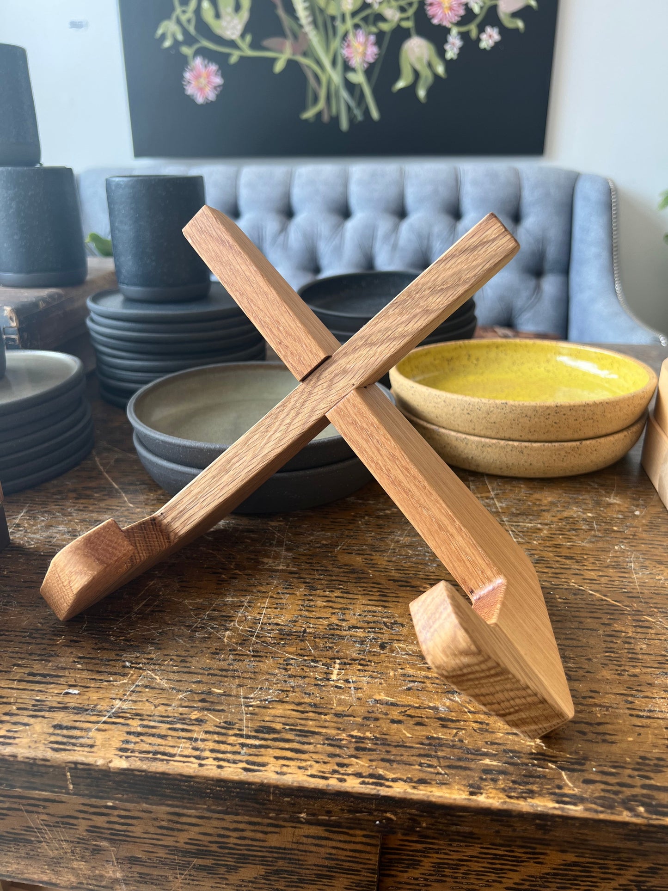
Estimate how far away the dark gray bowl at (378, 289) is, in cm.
93.2
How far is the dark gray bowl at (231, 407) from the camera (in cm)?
62.1
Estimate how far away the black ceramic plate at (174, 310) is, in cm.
72.6
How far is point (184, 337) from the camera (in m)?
0.714
